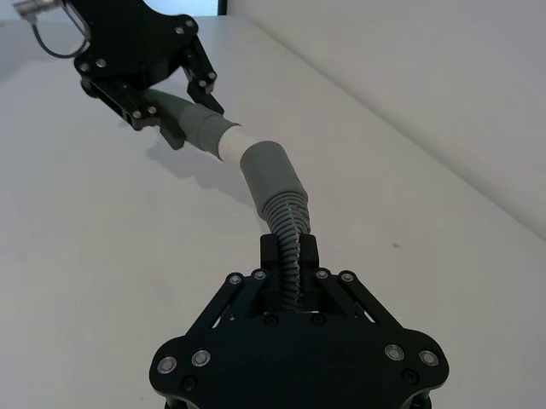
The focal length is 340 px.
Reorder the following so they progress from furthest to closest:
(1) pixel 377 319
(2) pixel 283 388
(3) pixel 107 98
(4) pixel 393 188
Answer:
1. (4) pixel 393 188
2. (3) pixel 107 98
3. (1) pixel 377 319
4. (2) pixel 283 388

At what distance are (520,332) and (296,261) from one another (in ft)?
0.832

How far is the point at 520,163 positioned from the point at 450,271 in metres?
0.184

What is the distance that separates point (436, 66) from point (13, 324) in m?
0.551

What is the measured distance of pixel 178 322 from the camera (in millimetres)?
261

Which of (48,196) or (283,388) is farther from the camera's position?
(48,196)

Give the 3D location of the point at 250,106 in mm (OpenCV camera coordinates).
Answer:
(-37, -151, 518)

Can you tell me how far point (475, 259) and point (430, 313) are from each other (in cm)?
10.2

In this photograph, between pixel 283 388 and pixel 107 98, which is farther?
pixel 107 98

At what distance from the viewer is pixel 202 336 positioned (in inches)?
4.35

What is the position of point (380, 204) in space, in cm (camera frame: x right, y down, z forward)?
(12.7, 0.1, 40.4)

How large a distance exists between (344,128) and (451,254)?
0.787 feet

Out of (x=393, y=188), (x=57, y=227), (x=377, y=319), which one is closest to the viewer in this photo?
(x=377, y=319)

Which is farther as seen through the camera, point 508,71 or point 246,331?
point 508,71

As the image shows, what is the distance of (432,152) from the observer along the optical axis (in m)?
0.509

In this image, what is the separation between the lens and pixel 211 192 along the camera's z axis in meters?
0.359

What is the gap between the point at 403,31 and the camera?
1.593 ft

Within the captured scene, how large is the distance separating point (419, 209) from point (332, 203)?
11.0 cm

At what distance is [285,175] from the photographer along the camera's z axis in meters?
0.181

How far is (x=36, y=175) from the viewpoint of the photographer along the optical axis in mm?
358

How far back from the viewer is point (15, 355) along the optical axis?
23.6 centimetres

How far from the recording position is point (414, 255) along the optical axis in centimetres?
34.7

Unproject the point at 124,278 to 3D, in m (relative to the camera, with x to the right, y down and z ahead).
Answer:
(-0.128, 0.063, 0.285)
